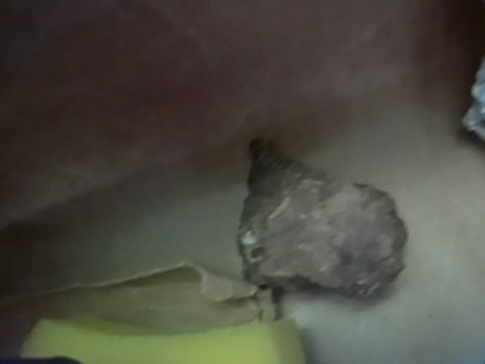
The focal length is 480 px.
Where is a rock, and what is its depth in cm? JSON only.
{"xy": [316, 230], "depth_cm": 9.1}
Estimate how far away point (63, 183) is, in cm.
11.3
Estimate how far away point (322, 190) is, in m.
0.09
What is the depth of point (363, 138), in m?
0.12
